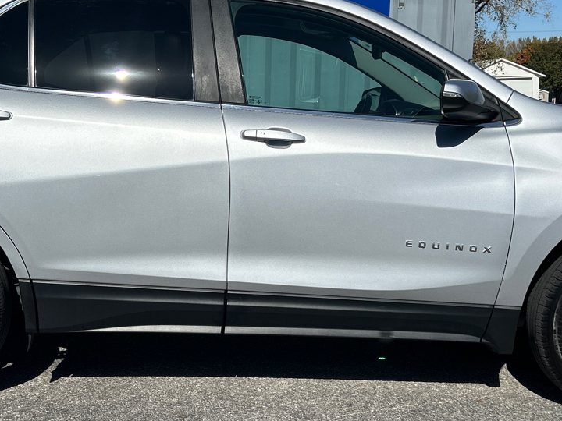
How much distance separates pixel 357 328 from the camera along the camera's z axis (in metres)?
3.88

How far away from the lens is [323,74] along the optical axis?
384 cm

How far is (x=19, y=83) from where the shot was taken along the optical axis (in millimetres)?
3856

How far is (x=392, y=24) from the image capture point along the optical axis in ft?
13.3

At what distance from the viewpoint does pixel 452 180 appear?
12.5 feet

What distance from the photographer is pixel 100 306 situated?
3.83 m

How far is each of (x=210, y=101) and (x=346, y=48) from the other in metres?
0.71

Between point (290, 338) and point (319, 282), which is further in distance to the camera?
point (290, 338)

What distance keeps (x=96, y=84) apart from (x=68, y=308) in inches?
38.7

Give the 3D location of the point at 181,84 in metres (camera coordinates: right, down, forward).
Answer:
(-0.44, -0.55, 3.88)

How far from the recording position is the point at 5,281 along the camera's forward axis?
3827mm

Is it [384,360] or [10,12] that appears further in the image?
[384,360]

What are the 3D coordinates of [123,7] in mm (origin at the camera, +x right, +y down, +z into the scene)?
(-710, -916, 3980)

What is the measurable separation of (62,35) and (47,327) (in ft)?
4.26

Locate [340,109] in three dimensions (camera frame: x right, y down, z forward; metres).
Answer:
(0.26, -0.44, 3.91)

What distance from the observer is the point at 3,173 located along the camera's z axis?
3738 mm

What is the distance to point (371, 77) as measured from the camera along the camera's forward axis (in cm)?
411

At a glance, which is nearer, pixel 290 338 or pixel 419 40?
pixel 419 40

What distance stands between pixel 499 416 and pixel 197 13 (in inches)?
87.4

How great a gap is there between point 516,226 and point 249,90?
1.28m

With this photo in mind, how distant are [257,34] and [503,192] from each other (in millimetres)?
1308
